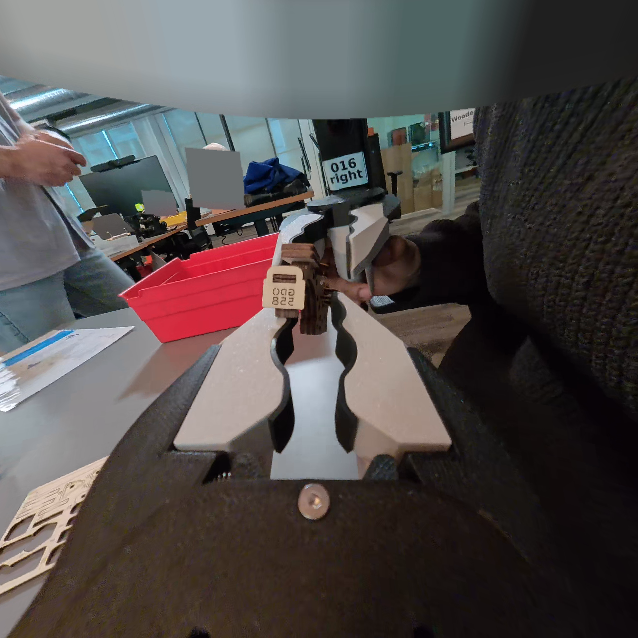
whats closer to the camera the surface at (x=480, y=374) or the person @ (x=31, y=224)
The surface at (x=480, y=374).

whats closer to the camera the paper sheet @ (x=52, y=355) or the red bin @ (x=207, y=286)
The red bin.

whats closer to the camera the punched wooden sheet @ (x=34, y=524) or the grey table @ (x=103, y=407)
The punched wooden sheet.

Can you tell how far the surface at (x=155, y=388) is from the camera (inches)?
14.1 inches.

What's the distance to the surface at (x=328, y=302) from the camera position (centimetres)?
14.9 centimetres.

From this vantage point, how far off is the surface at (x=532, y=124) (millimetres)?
138 millimetres.

